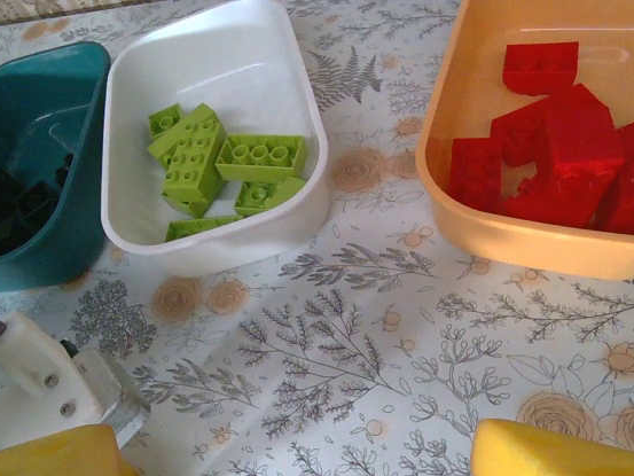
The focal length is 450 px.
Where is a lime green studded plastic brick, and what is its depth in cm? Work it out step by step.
Position in the image: (249, 157)
Edges: (218, 157), (305, 160)
Span in pixels = √((305 - 218)² + (160 - 157)²) = 87 px
Actual span ≈ 6.7 cm
Distance from the camera = focal length · actual span / span in pixels = 450 · 6.7 / 87 = 34.7 cm
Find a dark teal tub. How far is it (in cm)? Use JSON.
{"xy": [32, 111], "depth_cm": 47.8}
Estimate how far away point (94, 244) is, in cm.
37.2
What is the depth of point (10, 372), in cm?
19.2
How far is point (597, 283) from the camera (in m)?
0.267
